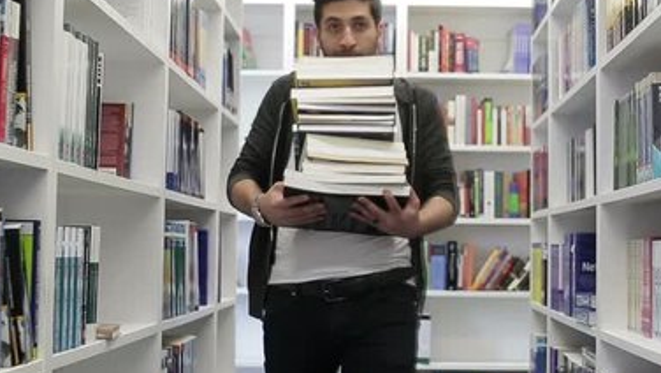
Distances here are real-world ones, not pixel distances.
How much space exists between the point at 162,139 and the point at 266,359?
74cm

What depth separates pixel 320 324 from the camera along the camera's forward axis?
1648mm

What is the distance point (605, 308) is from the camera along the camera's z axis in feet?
6.65

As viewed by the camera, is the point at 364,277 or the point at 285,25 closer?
the point at 364,277

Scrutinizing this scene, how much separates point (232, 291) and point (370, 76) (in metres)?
1.92

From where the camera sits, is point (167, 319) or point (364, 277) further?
point (167, 319)

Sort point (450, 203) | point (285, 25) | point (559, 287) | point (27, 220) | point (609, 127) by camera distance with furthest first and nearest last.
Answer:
point (285, 25) > point (559, 287) > point (609, 127) > point (450, 203) > point (27, 220)

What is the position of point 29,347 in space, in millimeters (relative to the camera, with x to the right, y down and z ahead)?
(-521, 280, 1385)

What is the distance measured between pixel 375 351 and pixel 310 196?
36cm

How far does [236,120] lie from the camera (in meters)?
3.30

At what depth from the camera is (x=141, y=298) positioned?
214 centimetres

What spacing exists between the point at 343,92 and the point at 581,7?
122 centimetres

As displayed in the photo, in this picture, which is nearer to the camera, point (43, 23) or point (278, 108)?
point (43, 23)

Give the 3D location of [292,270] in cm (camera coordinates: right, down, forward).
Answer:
(-8, 18, 171)

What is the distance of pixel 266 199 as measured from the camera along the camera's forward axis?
164 cm

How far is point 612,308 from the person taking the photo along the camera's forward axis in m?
2.02

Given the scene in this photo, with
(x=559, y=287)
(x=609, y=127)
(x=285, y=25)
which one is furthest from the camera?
(x=285, y=25)

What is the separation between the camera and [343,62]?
5.20 feet

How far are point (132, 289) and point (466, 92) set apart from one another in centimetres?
242

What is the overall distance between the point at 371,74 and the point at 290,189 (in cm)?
28

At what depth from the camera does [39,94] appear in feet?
4.75

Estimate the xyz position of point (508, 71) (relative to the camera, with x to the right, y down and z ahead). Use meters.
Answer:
(0.92, -0.59, 3.91)

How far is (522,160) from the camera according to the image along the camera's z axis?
4.02 metres
